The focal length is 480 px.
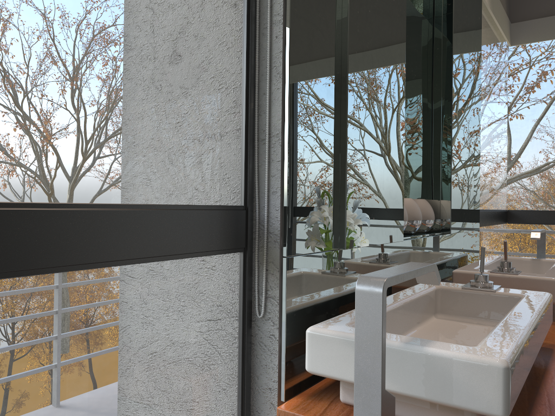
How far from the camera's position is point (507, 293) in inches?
51.4

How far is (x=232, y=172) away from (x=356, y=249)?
13.3ft

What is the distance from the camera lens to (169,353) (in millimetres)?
4701

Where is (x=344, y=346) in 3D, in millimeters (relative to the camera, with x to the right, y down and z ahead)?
(120, 255, 855)

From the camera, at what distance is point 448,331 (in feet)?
4.04

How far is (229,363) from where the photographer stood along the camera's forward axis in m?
4.51

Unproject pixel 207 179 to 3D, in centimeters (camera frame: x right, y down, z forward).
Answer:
(-77, -26, 527)

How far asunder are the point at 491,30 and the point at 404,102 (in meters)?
5.14

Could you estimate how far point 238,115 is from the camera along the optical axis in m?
5.01

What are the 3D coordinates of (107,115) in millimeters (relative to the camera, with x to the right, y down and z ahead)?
(-6685, -3457, 18850)

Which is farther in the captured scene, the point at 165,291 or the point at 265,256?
the point at 165,291

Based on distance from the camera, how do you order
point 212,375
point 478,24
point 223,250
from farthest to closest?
1. point 212,375
2. point 478,24
3. point 223,250

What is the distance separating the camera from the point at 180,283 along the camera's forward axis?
514cm

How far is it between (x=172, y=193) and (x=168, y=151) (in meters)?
0.48

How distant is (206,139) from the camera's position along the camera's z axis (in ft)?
17.2

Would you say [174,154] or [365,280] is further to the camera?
[174,154]

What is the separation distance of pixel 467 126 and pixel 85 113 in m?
19.0

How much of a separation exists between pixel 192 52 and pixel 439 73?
375cm

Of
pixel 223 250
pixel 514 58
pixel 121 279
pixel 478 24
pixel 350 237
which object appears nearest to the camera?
pixel 223 250

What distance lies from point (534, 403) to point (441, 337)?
266mm

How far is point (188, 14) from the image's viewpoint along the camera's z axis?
209 inches

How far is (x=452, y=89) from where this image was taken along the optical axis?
1.91 meters

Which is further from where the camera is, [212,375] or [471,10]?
[212,375]
